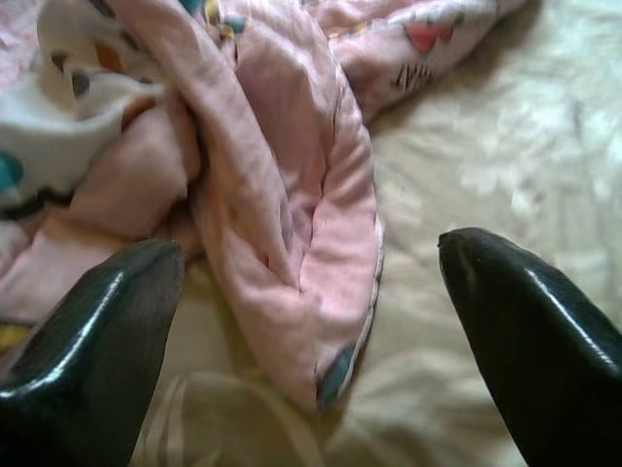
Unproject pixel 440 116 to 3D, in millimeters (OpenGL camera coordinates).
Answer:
(110, 93, -321)

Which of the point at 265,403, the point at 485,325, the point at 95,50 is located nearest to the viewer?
the point at 485,325

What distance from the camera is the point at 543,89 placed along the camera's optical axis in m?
0.34

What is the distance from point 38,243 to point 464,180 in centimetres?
26.1

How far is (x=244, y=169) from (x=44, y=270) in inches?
4.29

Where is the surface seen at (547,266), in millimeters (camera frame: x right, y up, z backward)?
(45, -7, -73)

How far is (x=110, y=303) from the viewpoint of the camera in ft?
0.21

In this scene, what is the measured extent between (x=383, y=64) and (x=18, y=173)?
0.834ft

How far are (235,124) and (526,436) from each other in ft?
0.62

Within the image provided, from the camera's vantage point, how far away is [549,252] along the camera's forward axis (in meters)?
0.23

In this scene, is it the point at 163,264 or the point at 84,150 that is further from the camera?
the point at 84,150

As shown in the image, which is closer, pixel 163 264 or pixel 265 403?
pixel 163 264

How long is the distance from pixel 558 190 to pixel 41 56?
0.34 m

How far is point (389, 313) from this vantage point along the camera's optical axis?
0.21 meters

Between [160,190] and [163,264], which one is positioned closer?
[163,264]

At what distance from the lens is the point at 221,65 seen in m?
0.22

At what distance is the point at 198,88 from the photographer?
0.21m

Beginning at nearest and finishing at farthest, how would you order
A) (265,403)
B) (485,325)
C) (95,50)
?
1. (485,325)
2. (265,403)
3. (95,50)

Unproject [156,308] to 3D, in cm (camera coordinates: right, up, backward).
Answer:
(-3.2, -1.7, -8.3)

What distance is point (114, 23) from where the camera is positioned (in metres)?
0.22

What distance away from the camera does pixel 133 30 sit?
0.22m

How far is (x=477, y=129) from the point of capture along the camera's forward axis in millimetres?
309

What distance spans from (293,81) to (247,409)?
192 millimetres
